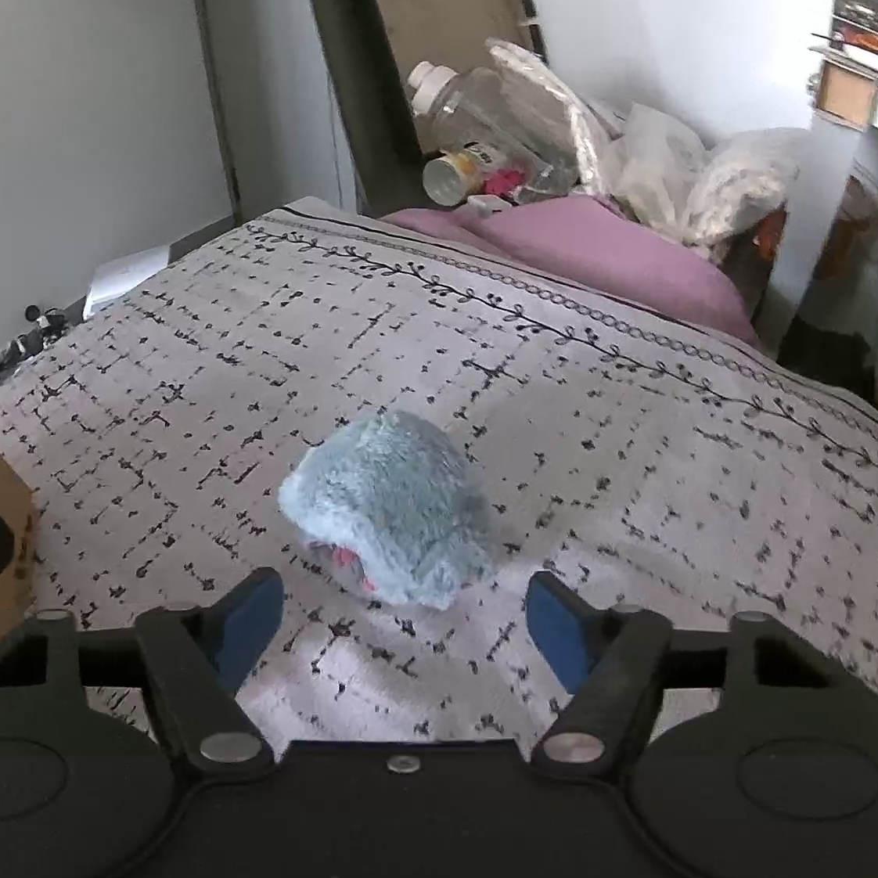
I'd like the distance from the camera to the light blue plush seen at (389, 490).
Roughly 24.3 centimetres.
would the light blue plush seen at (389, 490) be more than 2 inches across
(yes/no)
Yes.
